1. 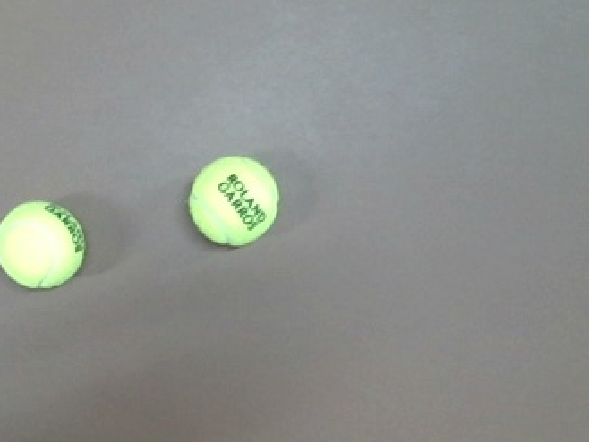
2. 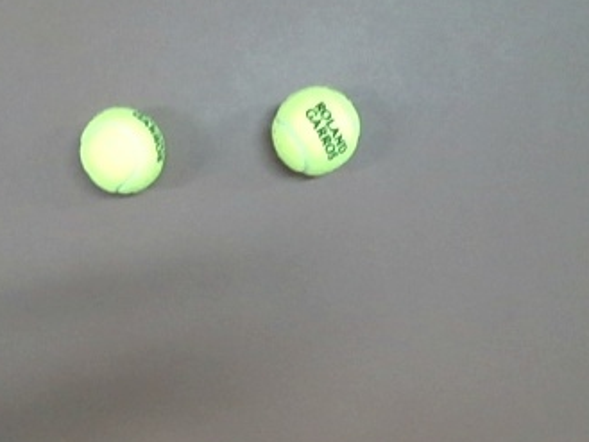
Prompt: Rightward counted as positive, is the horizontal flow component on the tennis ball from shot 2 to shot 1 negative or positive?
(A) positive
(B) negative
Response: (A) positive

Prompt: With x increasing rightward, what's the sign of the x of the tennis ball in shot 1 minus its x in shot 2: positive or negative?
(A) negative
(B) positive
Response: (B) positive

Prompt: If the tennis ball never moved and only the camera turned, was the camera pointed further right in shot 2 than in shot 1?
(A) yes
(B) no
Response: (A) yes

